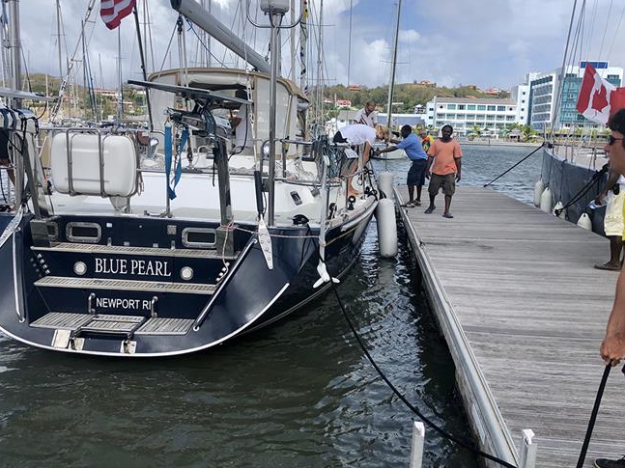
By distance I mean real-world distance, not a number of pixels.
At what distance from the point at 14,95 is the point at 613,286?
22.0 ft

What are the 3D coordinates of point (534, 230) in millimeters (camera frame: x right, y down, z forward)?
(4119, -72, 10247)

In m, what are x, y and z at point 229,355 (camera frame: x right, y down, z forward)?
(-0.88, 1.30, 5.89)

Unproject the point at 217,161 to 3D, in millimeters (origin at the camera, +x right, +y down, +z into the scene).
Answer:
(-884, -677, 5170)

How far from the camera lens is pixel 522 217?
1166 cm

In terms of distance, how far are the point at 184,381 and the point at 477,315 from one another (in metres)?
3.03

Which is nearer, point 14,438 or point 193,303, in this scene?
point 14,438

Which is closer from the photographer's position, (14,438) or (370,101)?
(14,438)

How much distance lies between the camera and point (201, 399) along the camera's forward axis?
502cm

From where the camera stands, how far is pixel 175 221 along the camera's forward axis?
540 cm

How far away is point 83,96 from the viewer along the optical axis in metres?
37.0

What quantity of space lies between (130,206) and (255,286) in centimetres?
196

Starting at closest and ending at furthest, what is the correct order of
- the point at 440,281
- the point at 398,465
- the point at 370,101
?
the point at 398,465
the point at 440,281
the point at 370,101

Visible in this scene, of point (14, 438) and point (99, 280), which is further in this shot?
point (99, 280)

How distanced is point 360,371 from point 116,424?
2.50 meters

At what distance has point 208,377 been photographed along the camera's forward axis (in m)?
5.42

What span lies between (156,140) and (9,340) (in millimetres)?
3315

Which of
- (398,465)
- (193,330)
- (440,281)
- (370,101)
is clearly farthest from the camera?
(370,101)

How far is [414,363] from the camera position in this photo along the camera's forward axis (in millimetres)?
6283

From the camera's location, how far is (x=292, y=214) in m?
6.50

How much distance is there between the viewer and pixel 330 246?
664cm

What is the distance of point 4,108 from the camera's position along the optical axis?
4.88 m

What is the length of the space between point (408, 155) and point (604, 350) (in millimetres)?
9351
